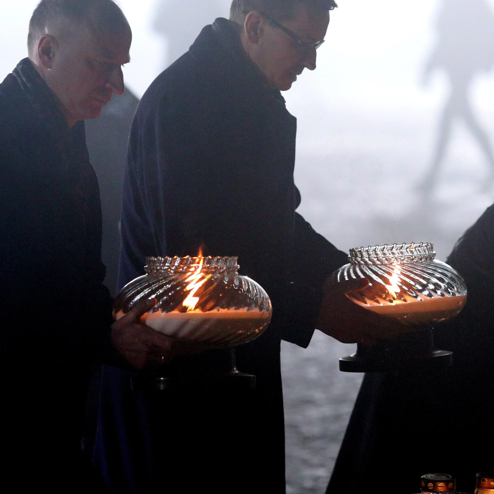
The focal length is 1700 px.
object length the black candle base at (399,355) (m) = 0.27
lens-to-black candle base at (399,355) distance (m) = 4.07
